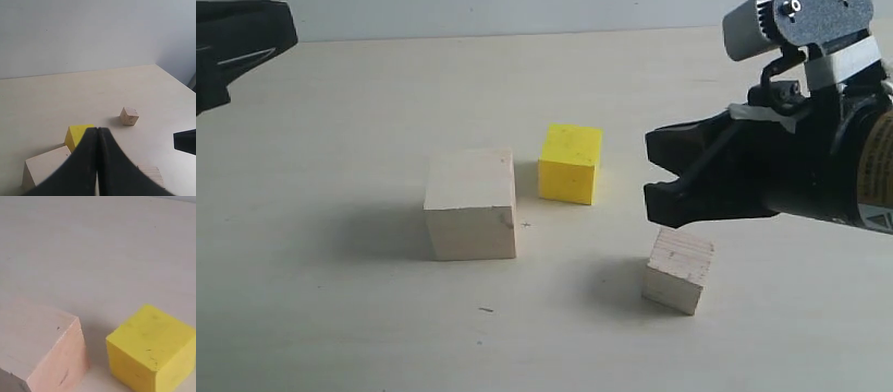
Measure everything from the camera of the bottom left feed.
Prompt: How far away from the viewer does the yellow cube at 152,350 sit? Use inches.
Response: 11.9 in

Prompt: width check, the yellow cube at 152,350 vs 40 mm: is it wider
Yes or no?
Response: yes

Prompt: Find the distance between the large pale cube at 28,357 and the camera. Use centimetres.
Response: 29.3 cm

